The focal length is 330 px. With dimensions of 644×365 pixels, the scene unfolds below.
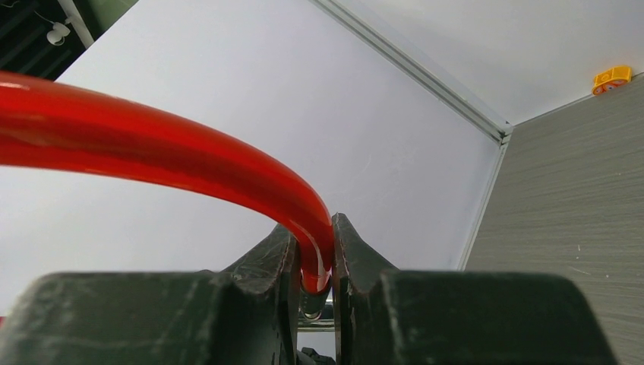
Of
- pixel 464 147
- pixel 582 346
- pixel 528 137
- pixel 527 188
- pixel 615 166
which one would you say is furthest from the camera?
pixel 464 147

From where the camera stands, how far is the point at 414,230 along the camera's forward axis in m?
0.820

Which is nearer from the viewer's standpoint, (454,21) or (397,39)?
(454,21)

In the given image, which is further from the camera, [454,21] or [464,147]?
[464,147]

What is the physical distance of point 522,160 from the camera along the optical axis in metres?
0.785

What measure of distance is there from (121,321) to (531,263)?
0.712 meters

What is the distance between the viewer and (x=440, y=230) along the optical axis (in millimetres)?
845

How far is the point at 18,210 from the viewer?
569 mm

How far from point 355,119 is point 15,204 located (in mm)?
698

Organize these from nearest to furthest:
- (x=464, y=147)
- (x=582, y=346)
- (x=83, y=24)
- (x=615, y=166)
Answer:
1. (x=582, y=346)
2. (x=615, y=166)
3. (x=464, y=147)
4. (x=83, y=24)

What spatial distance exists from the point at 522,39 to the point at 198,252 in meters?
0.818

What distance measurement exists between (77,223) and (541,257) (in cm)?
84.9

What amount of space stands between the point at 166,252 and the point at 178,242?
0.091ft

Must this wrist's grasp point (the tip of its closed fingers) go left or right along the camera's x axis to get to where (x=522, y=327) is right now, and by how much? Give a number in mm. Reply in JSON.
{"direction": "right", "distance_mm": 23}

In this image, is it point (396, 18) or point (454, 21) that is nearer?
point (454, 21)

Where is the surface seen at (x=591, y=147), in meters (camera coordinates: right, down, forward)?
(0.521, -0.071, 0.633)

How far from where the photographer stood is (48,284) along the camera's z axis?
0.034 m

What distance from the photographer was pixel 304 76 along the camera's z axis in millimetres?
805

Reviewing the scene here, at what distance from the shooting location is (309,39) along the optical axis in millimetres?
832

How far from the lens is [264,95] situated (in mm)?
762

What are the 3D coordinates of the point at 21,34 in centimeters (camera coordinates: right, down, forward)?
(-177.6, -87.4, 191.8)

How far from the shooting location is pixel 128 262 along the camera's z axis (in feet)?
1.993

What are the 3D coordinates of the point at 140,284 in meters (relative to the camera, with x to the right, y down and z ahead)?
(-0.019, 0.011, 0.034)

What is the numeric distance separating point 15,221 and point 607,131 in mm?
1090

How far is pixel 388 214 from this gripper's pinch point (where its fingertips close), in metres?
0.678

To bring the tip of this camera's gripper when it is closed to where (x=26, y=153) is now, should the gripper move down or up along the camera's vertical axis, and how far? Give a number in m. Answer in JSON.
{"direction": "up", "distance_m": 0.021}

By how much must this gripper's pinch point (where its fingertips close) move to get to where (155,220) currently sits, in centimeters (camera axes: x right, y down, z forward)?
(-32.5, 5.6, 48.7)
